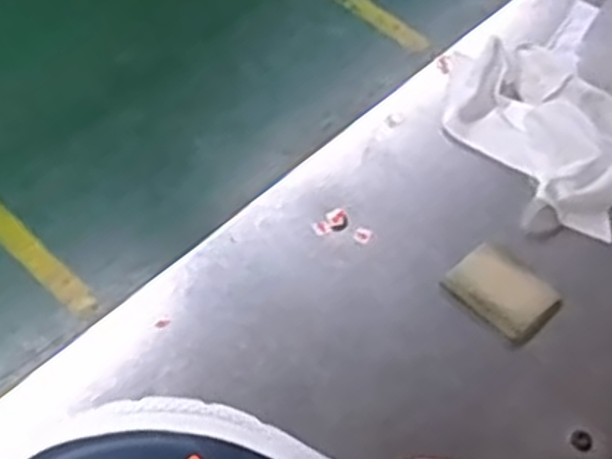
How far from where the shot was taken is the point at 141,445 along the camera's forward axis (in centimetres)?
37.3

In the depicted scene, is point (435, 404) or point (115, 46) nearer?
point (435, 404)

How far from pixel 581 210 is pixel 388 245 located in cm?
13.3

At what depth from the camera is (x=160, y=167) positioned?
0.665 metres

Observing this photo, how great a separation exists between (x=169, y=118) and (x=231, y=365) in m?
0.229

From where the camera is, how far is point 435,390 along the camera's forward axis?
0.553m

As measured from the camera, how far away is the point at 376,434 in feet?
1.731

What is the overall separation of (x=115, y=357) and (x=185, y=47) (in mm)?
298

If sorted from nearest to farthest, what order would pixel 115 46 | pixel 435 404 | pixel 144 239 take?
pixel 435 404 → pixel 144 239 → pixel 115 46

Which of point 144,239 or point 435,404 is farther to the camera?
point 144,239

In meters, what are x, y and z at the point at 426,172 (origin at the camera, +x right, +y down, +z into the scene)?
(0.078, -0.037, 0.638)

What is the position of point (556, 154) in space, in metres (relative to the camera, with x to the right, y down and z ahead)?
(0.163, -0.048, 0.645)

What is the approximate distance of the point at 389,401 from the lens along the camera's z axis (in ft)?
1.772

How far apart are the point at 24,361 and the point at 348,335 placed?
0.202 m

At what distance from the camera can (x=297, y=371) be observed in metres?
0.546

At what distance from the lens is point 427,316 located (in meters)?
0.580

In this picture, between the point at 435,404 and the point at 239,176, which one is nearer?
the point at 435,404

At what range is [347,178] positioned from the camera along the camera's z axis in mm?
635

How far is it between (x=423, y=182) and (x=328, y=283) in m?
0.102

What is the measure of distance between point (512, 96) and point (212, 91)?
0.723 ft

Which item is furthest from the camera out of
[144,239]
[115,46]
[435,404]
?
[115,46]

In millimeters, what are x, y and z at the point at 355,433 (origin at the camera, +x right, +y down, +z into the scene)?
(27, 118, 529)

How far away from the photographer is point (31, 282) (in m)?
0.587
